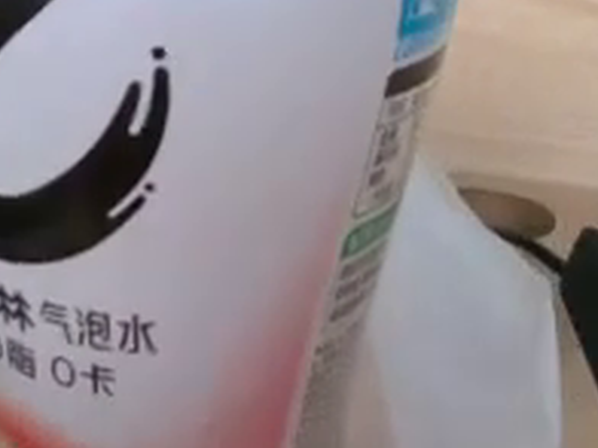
Query: From the camera's point of view, is the spot at [303, 233] or the spot at [507, 315] farther away? Reply in plain English.
Result: The spot at [507, 315] sits farther back.
Query: Quick one: depth of the spot at [504, 385]? Reply in plain English.
Result: That's 17.1 centimeters.
Query: Please determine how far apart the spot at [248, 202] and the spot at [111, 53] are. Reply in plain English.
Result: My estimate is 2.0 centimeters.
Query: What's the depth of the spot at [511, 92] in this frame? Reply in plain English.
Result: It's 39.7 centimeters away.
Query: What's the distance to the spot at [248, 202] from the camera position? Reply in plain English.
Result: About 9.4 centimeters from the camera.
